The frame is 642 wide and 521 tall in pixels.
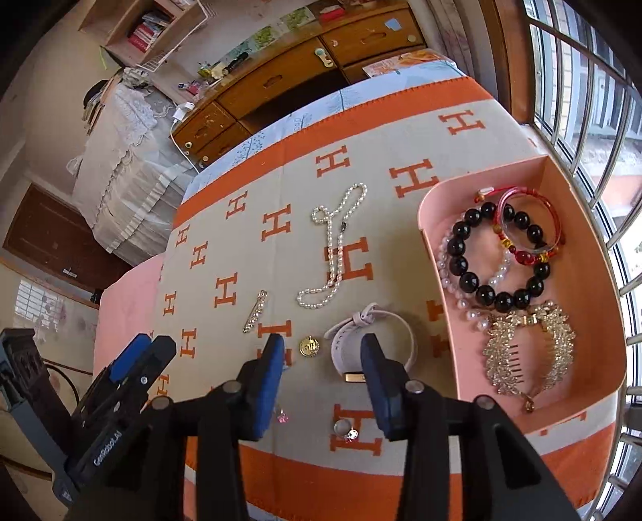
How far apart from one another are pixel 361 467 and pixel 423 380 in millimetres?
91

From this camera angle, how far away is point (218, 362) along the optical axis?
0.273 meters

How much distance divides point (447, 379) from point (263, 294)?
20.2 cm

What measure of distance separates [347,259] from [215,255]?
225 mm

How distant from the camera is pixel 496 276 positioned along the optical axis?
0.151 metres

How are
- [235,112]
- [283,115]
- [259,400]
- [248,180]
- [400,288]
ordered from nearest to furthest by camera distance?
1. [259,400]
2. [400,288]
3. [248,180]
4. [235,112]
5. [283,115]

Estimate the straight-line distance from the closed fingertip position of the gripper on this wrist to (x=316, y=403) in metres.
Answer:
0.101

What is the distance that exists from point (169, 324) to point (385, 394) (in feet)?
1.366

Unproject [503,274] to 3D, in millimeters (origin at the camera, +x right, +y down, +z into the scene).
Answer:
(138, -1, 149)

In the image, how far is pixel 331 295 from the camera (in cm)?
22.5

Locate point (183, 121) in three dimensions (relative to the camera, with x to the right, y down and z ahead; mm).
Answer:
(-635, -711, 829)

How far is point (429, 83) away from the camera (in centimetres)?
26.0

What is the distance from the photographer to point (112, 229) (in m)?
1.388

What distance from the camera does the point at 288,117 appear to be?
0.414 m

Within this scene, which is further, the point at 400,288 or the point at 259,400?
the point at 400,288

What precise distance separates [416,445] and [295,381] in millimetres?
178

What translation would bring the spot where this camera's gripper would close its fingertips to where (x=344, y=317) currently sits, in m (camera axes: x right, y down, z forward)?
(0.019, 0.000, 0.084)

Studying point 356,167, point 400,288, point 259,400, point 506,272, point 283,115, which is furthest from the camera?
point 283,115

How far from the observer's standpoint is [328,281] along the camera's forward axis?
0.234m

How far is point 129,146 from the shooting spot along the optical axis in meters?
0.888

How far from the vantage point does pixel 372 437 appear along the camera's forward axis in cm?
16.2

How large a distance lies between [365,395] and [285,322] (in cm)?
10.8

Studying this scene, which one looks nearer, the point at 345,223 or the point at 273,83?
the point at 345,223

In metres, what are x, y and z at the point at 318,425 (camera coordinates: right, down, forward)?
(-0.003, 0.131, 0.187)

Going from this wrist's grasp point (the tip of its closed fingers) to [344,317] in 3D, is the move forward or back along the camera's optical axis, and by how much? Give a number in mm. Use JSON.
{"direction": "forward", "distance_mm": 83}

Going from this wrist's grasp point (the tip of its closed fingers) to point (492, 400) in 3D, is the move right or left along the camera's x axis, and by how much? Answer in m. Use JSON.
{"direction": "right", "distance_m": 0.059}

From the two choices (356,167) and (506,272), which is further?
(356,167)
